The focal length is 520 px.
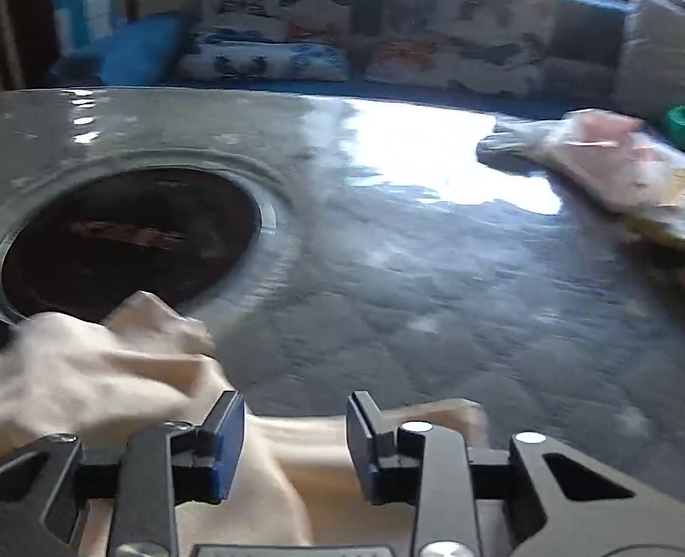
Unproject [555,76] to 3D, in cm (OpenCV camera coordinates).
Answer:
(76.9, -70.8, 164.4)

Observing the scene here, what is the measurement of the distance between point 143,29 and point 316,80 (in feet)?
2.16

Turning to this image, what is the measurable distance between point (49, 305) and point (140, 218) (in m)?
0.12

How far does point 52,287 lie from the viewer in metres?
0.34

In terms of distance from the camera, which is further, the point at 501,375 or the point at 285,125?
the point at 285,125

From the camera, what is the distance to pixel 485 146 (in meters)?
0.52

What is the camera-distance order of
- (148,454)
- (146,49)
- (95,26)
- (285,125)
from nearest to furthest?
(148,454)
(285,125)
(146,49)
(95,26)

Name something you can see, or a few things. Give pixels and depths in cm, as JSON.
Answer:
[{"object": "cream garment", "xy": [28, 396], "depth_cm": 20.1}]

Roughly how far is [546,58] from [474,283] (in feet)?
5.34

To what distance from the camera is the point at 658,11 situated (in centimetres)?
141.5

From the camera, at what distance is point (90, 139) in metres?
0.54

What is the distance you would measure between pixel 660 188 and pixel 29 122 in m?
0.77

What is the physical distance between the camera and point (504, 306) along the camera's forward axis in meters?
0.33

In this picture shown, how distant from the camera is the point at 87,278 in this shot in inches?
13.76

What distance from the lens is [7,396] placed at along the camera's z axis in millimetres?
205

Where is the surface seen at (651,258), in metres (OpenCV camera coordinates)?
(0.257, -0.016, 0.377)

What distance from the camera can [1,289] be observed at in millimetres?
336

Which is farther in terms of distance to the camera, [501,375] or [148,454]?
[501,375]
